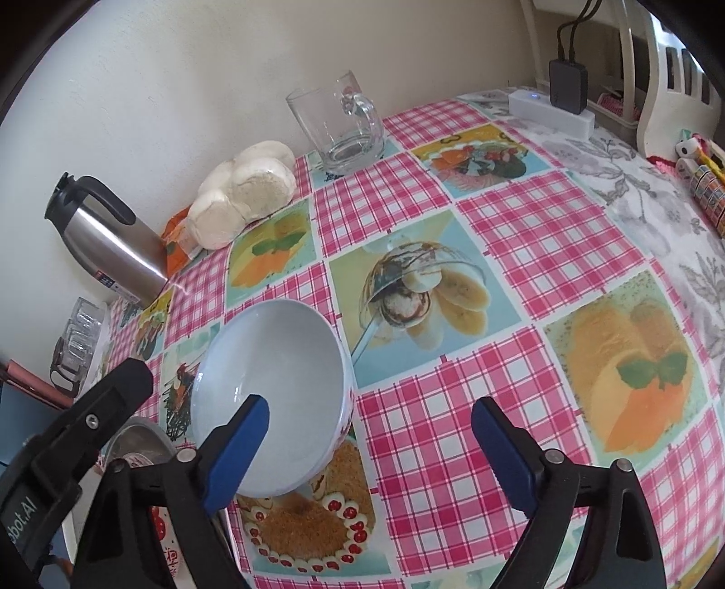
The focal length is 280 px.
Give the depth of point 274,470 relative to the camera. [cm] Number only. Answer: 13.4
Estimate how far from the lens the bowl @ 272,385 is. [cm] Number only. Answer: 17.1
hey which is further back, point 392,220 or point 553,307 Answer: point 392,220
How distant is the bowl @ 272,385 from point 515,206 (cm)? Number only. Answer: 23.1
